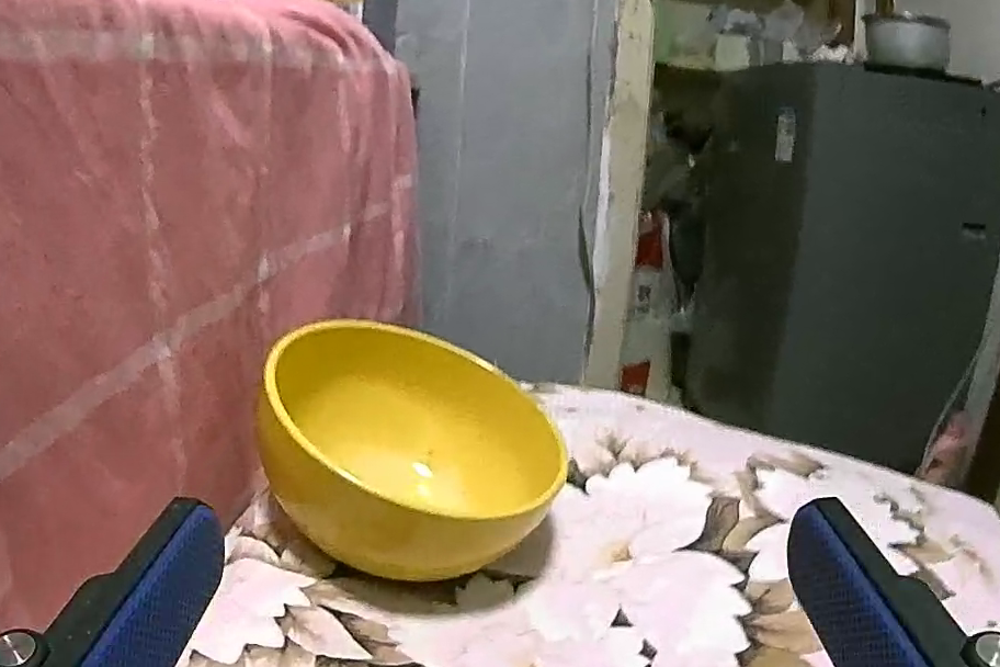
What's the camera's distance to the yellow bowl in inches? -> About 13.5 inches.
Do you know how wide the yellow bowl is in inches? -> About 4.7 inches.
